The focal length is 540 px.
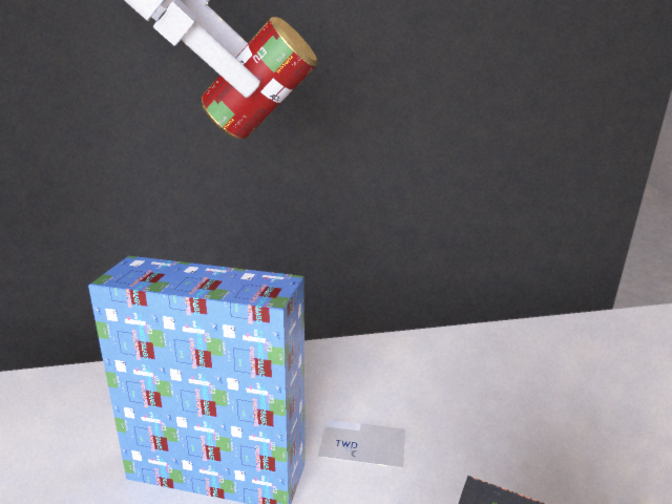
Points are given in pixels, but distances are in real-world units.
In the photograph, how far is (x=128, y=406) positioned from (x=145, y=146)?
0.466 meters

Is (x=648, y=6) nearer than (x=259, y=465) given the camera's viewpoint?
No

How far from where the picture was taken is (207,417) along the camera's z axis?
45.7cm

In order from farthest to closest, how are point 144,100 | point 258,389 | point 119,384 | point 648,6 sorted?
1. point 648,6
2. point 144,100
3. point 119,384
4. point 258,389

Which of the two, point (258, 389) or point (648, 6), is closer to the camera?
point (258, 389)

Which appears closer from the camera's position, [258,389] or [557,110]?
[258,389]

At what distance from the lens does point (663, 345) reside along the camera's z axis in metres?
0.737

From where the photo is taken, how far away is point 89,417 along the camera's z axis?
0.590 m

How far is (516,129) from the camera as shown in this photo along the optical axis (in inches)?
36.66

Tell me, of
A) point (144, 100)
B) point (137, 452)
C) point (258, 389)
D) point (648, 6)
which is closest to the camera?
point (258, 389)

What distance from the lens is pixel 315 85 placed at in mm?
831

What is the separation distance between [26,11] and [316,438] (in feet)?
2.178

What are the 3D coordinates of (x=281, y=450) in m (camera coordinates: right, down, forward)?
(-0.046, 0.168, 0.454)

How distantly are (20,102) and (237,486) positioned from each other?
0.616 metres

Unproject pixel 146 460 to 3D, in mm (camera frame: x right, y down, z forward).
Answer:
(-175, 192, 496)

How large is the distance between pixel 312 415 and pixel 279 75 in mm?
368

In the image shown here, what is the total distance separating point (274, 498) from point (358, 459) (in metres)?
0.099

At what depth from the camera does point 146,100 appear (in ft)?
2.591

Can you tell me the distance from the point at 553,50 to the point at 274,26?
0.556 m

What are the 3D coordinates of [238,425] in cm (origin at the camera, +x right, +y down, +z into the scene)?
(-8.2, 14.6, 45.3)

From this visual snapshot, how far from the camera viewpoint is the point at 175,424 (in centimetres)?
46.9

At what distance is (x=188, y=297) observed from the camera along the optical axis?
0.411 meters

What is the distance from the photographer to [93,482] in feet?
1.674
